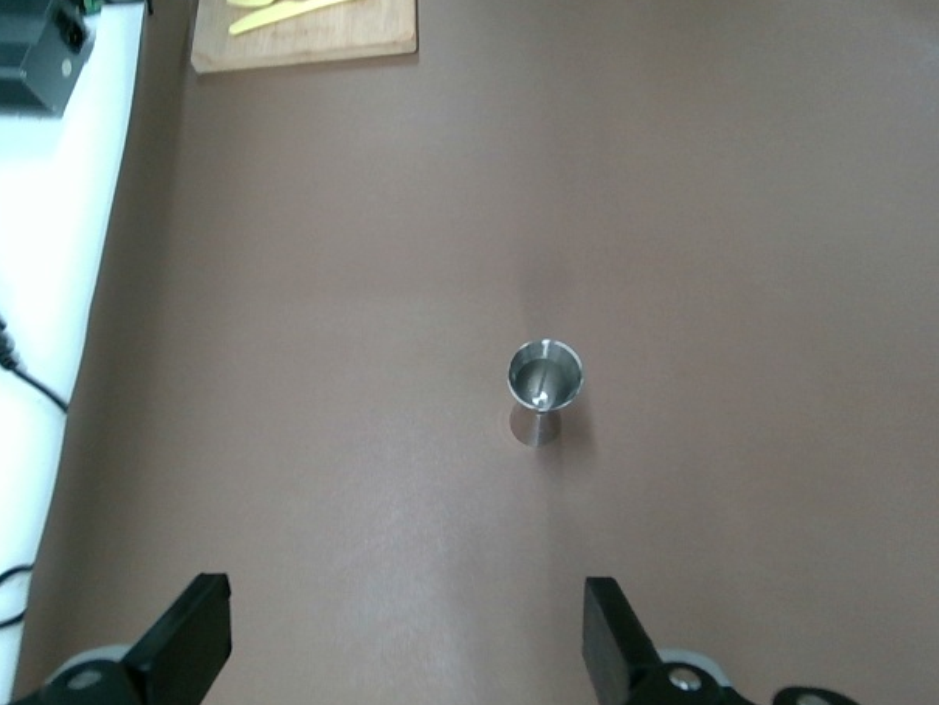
| gripper-frame offset to the jigger at (543, 371) | right by 74 millimetres, then up by 33 millimetres, then forward by 239 millimetres |
